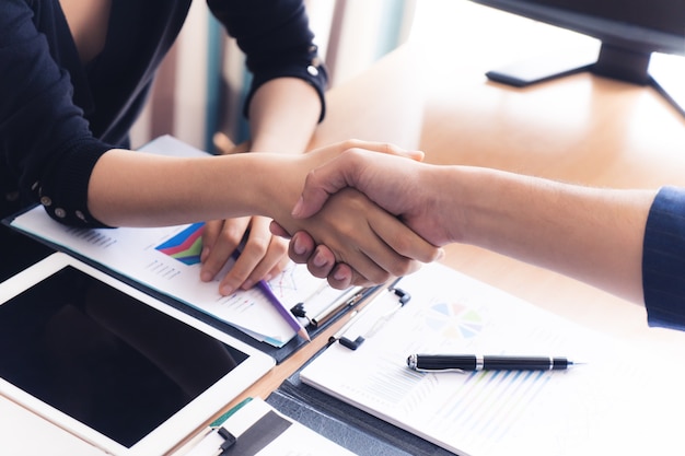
> How much length does the black pen have, in centimeters? Tell me briefly.
Best guess, 13.0 cm.
> Could you tell me the width of the black pen, in centimeters? Answer in a sentence.
My estimate is 1.0 cm.
